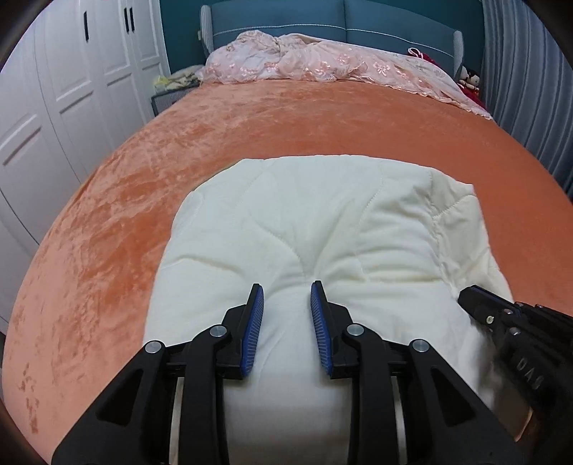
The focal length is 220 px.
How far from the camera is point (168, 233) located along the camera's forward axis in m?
0.238

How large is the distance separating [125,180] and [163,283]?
33.0cm

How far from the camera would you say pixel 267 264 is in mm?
128

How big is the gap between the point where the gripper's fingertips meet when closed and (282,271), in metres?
0.014

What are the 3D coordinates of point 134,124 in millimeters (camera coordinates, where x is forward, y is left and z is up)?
(1099, 1025, 734)

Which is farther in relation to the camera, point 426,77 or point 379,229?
point 426,77

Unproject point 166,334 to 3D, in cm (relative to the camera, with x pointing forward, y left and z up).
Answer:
(9.5, 6.3, -5.4)

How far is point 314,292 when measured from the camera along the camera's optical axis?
4.30 inches

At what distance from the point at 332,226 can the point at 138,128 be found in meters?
1.627

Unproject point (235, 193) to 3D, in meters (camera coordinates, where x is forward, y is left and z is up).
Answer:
(0.161, 0.039, 0.030)

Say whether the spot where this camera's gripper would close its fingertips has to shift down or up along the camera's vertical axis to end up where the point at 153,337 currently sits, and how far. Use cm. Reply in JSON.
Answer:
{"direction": "down", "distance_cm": 2.2}

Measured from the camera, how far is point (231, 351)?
68 millimetres

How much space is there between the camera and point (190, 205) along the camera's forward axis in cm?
17.3

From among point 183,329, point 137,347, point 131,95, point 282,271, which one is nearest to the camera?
point 183,329

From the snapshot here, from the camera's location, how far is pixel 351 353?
68 mm

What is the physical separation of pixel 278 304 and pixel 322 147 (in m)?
0.314

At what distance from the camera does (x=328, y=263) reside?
128 mm

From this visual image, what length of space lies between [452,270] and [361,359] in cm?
12.5

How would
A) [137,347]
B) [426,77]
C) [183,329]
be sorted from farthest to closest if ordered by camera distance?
[426,77] → [137,347] → [183,329]

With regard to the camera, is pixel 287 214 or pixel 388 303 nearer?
pixel 388 303

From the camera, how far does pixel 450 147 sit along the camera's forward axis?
1.262ft

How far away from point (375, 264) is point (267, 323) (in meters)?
0.072

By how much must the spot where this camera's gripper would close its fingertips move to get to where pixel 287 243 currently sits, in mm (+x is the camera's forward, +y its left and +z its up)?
(4, -1, 28)

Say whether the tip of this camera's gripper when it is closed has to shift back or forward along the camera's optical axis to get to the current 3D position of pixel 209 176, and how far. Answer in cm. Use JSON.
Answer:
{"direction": "forward", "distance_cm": 18.2}

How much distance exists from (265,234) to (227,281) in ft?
0.126

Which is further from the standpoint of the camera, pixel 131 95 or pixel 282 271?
pixel 131 95

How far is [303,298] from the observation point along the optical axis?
115mm
